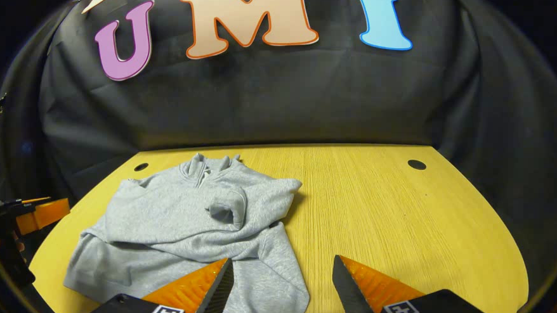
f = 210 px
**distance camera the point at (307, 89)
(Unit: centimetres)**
Roughly 54.5 centimetres

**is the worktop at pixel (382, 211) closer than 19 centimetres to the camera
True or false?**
False

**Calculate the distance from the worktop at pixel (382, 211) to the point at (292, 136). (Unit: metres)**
Roughly 0.378 metres

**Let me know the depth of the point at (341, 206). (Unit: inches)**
Roughly 13.9 inches

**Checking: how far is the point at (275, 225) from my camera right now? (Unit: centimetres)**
Roughly 29.5 centimetres

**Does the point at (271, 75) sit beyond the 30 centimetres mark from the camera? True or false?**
True

